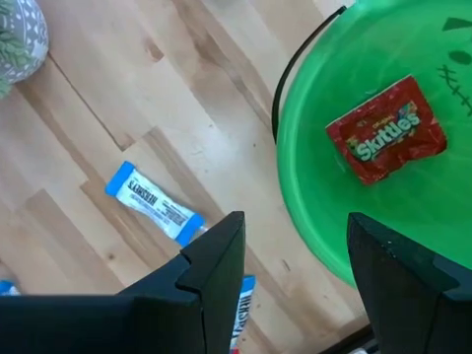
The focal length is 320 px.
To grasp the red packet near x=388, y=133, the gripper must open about 3.1 inches.
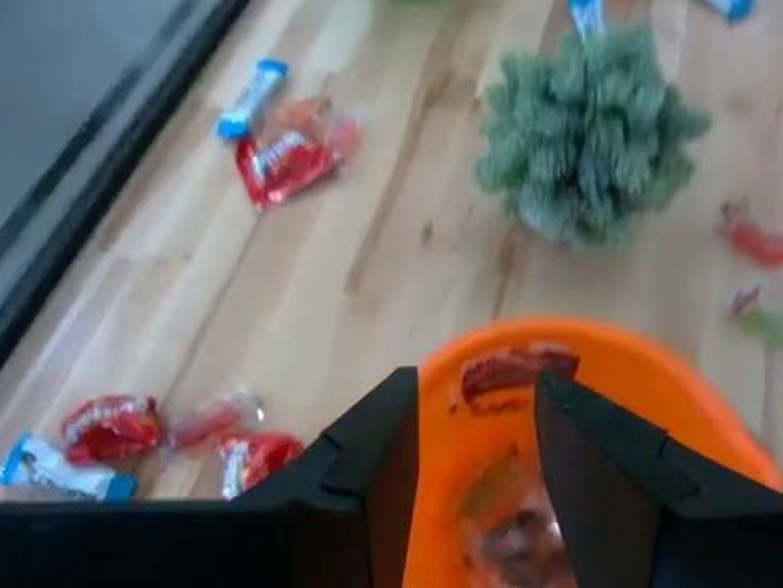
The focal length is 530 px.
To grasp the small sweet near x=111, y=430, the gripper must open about 1.7 inches.
